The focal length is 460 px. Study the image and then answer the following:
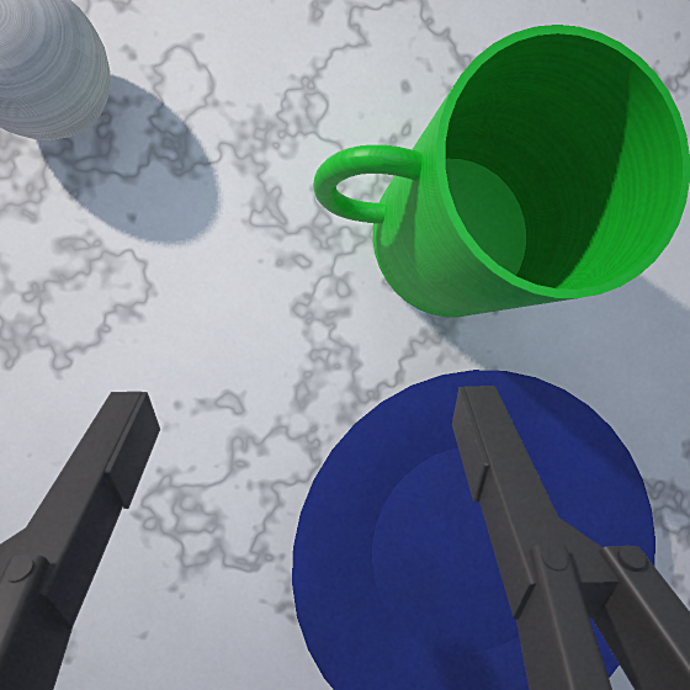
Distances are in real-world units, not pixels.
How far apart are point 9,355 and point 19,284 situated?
0.04m

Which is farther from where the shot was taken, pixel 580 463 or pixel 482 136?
pixel 580 463

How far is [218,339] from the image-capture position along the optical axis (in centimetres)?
24.7

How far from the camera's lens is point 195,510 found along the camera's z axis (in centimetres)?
24.6

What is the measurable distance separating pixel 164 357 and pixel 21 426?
0.255 feet

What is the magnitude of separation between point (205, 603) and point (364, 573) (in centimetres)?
8.6

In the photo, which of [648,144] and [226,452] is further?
[226,452]

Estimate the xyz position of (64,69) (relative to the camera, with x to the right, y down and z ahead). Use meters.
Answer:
(-0.115, -0.113, 0.190)

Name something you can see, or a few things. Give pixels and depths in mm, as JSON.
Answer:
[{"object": "mug", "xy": [526, 179], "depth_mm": 247}, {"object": "plate", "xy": [426, 542], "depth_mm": 258}, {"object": "ball", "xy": [49, 69], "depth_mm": 187}]

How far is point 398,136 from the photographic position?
0.852ft

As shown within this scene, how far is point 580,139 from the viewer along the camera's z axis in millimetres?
201

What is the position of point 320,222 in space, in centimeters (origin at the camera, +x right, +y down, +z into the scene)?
(-1.3, -6.7, 25.4)

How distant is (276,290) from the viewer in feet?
0.82

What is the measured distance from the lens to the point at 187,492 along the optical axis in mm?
245

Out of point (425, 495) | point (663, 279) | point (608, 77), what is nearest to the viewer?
point (608, 77)

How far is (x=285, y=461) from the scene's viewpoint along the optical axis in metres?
0.25

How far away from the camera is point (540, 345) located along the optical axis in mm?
271
